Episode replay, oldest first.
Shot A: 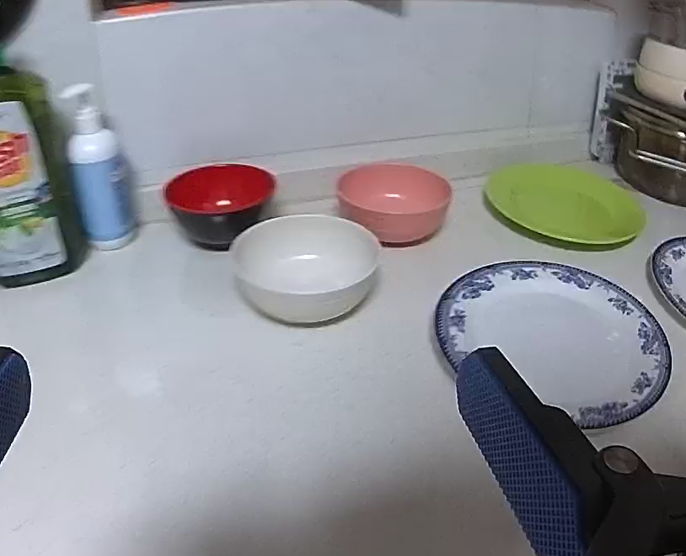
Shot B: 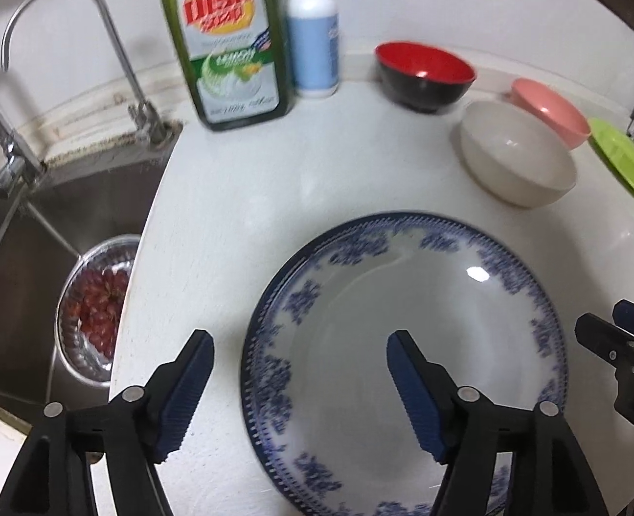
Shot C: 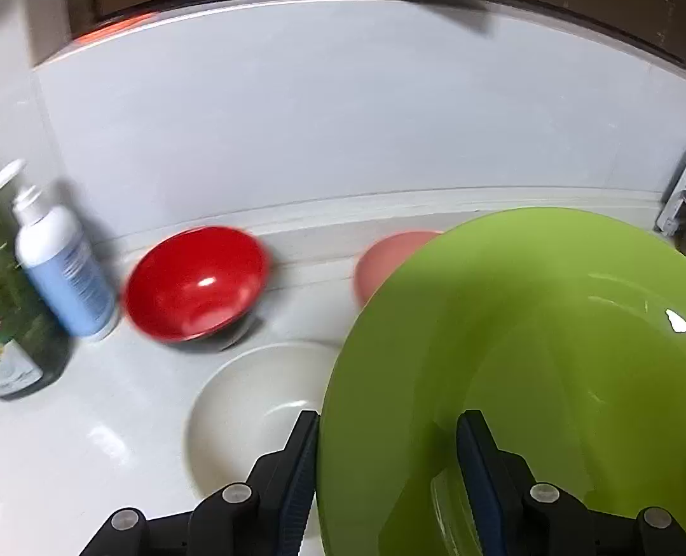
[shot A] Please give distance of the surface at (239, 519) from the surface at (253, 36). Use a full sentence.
The distance separating the surface at (239, 519) and the surface at (253, 36) is roughly 458 millimetres.

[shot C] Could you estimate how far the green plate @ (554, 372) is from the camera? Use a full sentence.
The camera sees the green plate @ (554, 372) at a depth of 124 millimetres.

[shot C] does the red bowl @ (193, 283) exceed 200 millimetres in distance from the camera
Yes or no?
Yes.

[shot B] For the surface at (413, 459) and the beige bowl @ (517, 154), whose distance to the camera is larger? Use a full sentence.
Of the surface at (413, 459) and the beige bowl @ (517, 154), the one farther from the camera is the beige bowl @ (517, 154).

